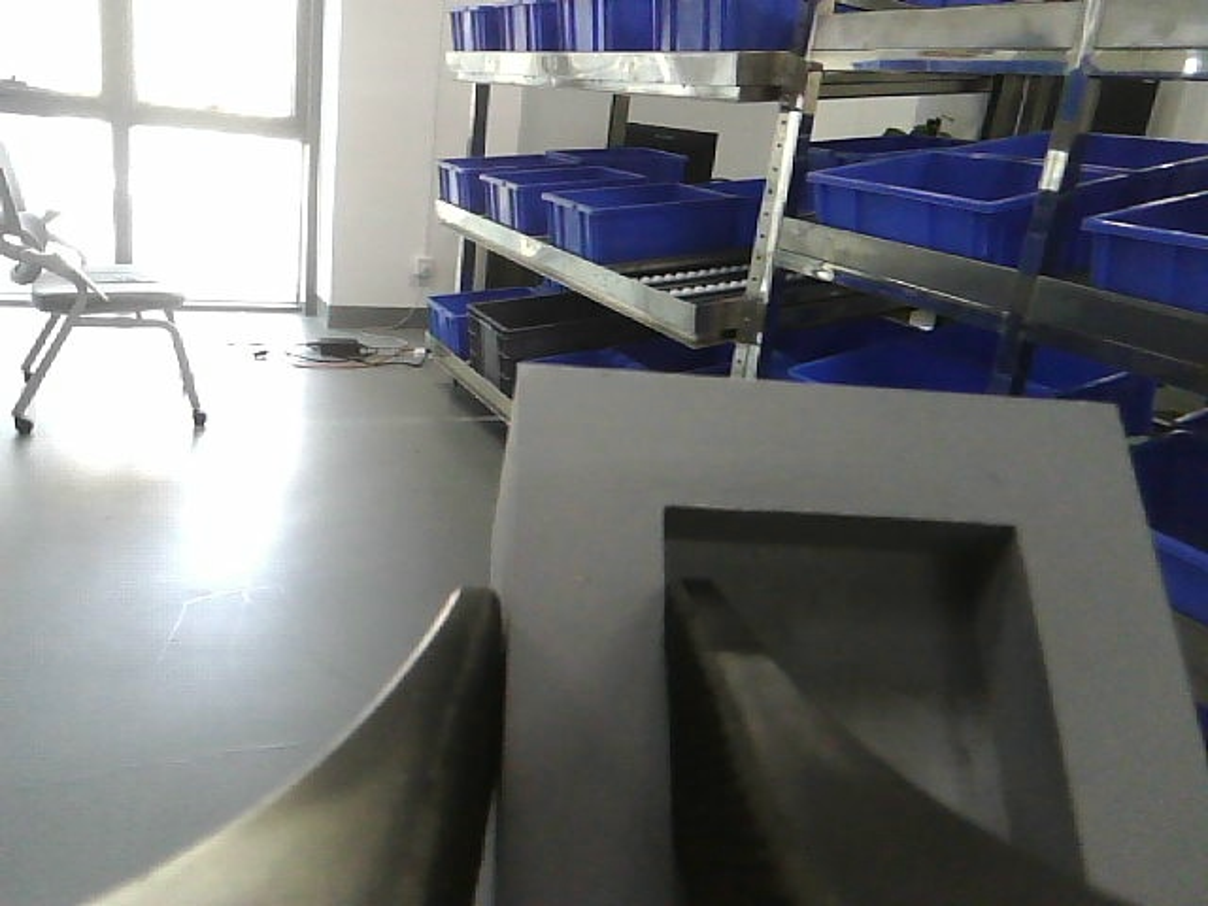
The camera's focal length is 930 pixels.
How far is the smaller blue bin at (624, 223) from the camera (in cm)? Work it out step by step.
True span ≈ 52.8 cm
Endpoints: (552, 229), (735, 215)
Apparent span = sqrt((735 - 552)^2 + (229 - 215)^2) = 184 px
Depth = focal length * true span / apparent span = 930 * 52.8 / 184 = 266.9 cm
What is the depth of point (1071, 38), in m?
1.41
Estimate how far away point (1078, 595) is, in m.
0.13
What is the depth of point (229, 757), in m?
1.66
